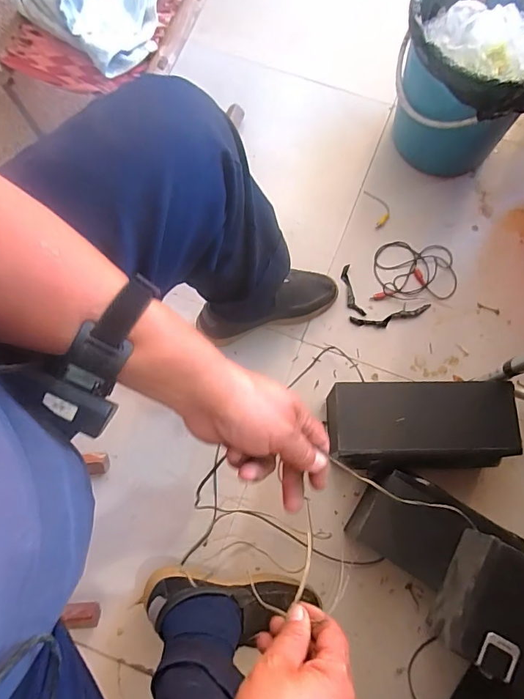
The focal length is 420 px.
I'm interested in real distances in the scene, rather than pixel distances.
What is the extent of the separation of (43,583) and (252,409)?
174 mm

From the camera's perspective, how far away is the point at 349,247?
83.3 centimetres

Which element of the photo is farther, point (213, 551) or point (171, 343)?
point (213, 551)

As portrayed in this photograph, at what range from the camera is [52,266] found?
0.27m

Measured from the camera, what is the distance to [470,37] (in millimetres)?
658

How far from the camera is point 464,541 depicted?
1.850ft

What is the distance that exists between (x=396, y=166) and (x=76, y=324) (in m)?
0.79

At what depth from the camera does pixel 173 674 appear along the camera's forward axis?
46.4 centimetres

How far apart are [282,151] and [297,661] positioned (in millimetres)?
905

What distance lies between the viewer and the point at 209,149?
1.129 ft

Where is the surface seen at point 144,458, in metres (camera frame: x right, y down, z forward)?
(-0.209, 0.196, 0.761)

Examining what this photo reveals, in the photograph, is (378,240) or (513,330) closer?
(513,330)

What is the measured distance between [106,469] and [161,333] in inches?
19.72

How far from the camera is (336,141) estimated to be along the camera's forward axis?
0.92 m

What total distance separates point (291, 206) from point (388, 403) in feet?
1.58

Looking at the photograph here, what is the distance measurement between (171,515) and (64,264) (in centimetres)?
56.6

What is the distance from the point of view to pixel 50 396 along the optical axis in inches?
12.28

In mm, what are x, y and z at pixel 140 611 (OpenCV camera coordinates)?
(-195, 421, 669)

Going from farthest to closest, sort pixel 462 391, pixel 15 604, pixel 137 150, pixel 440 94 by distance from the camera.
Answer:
pixel 440 94
pixel 462 391
pixel 137 150
pixel 15 604

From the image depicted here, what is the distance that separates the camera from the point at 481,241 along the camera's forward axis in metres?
0.82

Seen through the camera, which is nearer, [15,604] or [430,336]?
[15,604]

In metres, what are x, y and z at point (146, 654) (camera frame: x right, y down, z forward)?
(-0.180, 0.476, 0.645)

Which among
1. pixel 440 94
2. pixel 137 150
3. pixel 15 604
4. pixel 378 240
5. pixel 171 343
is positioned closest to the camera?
pixel 15 604
